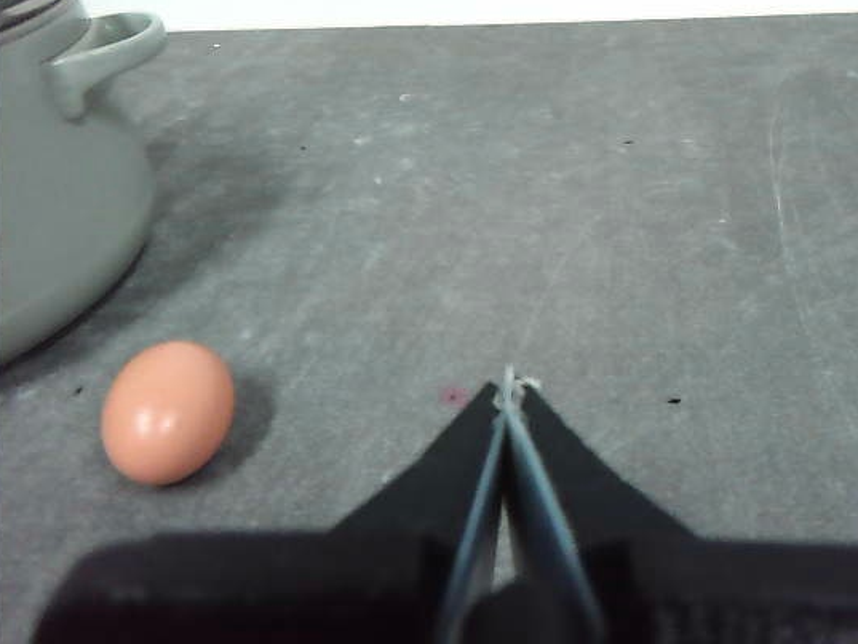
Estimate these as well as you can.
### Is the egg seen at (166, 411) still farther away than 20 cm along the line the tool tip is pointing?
nope

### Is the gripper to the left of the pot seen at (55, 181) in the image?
nope

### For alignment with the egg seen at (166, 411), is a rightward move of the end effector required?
nope

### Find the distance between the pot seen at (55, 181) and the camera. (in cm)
29.8

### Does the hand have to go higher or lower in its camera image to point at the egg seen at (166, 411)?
down

